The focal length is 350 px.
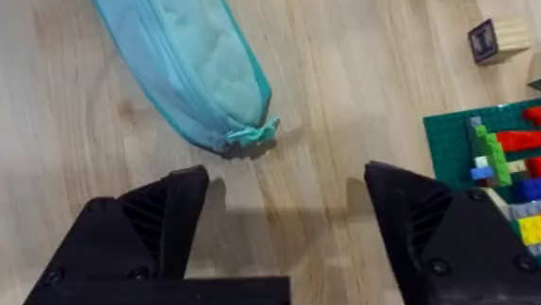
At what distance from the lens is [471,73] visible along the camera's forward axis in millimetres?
293

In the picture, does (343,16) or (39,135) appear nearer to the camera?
(39,135)

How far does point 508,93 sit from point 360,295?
214mm

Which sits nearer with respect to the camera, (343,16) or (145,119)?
(145,119)

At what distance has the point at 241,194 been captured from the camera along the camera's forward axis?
0.878 feet

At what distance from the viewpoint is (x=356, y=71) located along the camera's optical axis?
0.28 metres

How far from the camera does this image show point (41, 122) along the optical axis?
262 mm

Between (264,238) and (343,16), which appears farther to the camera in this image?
(343,16)

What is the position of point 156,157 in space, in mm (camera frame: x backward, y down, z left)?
(-266, 4, 86)

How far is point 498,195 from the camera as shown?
0.883 ft

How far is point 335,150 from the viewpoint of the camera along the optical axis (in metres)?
0.28

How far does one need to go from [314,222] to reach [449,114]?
14.5cm

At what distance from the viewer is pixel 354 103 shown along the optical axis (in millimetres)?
282

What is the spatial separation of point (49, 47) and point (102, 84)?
4.9 centimetres

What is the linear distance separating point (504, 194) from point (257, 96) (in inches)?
8.28

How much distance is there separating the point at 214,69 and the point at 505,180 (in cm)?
22.0

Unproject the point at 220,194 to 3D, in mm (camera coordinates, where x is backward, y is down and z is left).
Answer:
(-266, 32, 38)

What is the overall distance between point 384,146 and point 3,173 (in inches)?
11.27

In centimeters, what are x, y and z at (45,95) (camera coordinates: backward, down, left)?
(-26.4, -4.3, 16.8)

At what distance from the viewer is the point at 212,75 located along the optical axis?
0.20 metres

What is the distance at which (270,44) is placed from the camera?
28.2cm
